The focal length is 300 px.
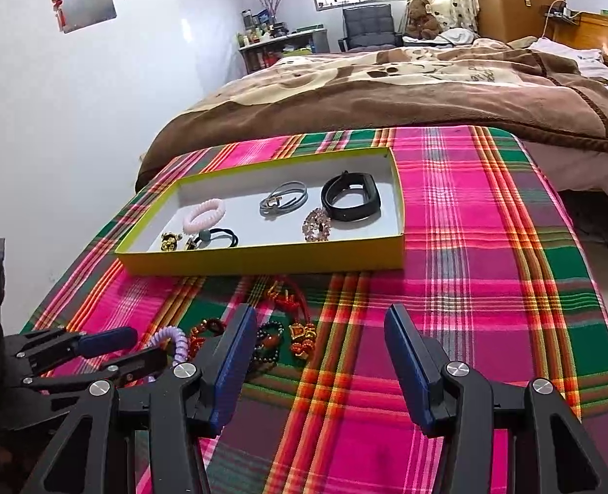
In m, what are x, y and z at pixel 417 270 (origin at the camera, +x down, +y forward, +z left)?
(0.018, 0.212, -0.084)

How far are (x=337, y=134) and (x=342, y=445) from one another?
1.358 feet

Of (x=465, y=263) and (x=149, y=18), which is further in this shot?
(x=149, y=18)

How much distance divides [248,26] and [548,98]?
2795 mm

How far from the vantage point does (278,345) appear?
0.194m

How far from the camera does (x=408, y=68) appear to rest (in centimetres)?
93.2

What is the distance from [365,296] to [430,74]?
0.989 metres

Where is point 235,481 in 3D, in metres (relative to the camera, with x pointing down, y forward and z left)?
(0.130, 0.127, 0.040)

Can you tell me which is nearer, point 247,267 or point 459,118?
point 247,267

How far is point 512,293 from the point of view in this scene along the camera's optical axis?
0.172 metres

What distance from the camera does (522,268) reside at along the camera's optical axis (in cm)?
18.2

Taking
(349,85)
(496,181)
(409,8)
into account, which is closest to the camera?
(496,181)

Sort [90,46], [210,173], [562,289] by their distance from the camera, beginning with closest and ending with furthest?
[562,289] → [210,173] → [90,46]

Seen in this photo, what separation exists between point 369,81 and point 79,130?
1392 mm

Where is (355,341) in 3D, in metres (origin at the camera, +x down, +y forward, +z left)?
(0.060, 0.183, -0.032)

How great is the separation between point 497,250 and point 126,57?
6.474 ft

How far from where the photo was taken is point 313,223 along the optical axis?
10.95 inches

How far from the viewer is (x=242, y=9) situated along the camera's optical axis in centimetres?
224.7

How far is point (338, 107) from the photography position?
752 mm

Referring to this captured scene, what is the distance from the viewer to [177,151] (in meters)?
0.870

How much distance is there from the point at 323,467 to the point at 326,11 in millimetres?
3185

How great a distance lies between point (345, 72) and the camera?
3.349ft
